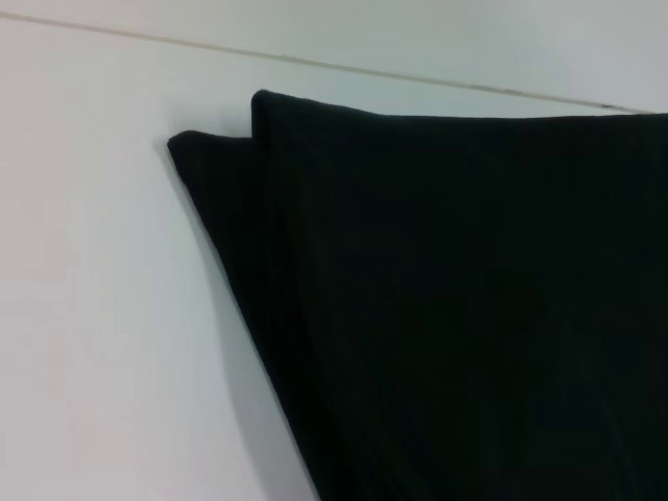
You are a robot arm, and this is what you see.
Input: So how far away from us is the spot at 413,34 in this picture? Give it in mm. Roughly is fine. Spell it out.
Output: four hundred thirty-seven millimetres
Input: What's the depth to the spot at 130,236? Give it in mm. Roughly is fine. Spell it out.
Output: two hundred thirty-nine millimetres
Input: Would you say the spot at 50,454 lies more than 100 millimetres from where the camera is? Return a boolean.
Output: true
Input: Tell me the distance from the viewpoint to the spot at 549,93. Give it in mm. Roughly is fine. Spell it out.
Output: four hundred seventy-six millimetres
